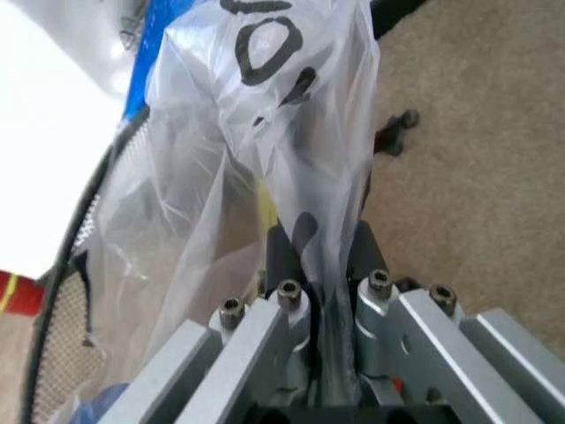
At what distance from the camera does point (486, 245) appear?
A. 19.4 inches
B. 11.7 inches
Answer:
B.
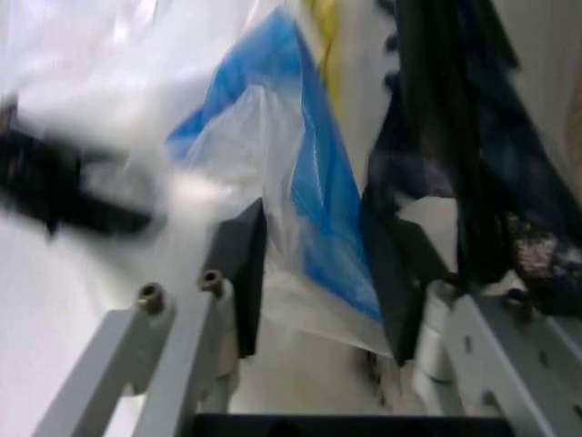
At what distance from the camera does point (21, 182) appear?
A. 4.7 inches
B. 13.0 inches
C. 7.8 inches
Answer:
C.
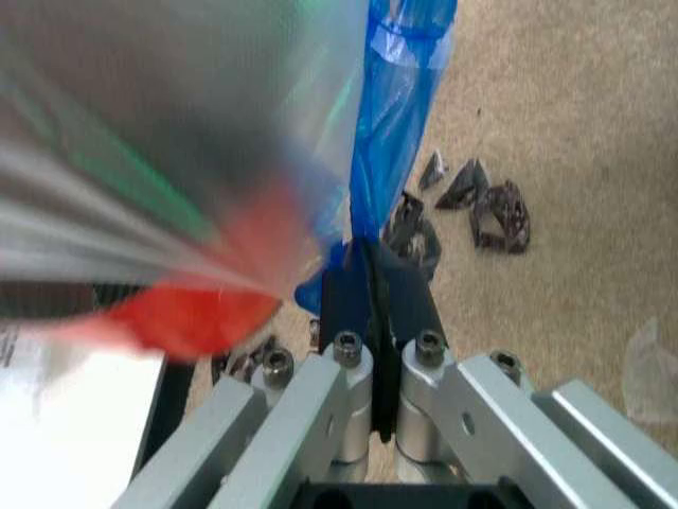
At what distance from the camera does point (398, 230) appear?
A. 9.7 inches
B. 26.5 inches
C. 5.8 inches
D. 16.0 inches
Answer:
D.
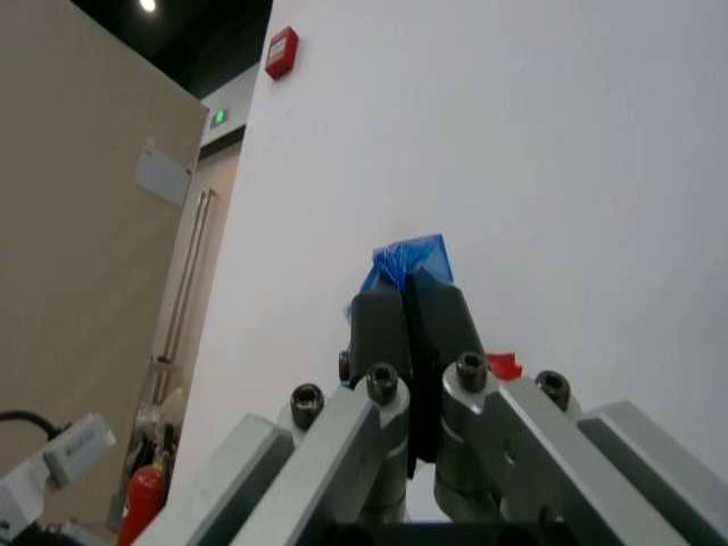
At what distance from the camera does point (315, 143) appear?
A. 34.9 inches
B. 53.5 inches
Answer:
A.
